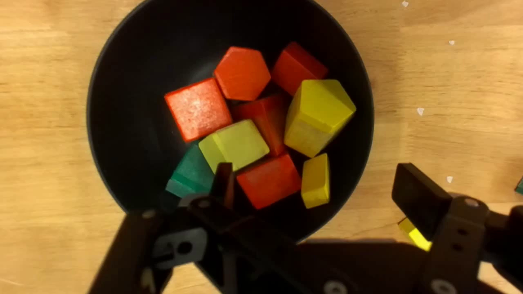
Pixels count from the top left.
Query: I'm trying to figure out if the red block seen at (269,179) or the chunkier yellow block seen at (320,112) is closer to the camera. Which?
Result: the chunkier yellow block
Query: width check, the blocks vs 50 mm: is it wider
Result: no
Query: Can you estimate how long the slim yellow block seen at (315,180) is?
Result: about 34 mm
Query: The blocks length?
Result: about 41 mm
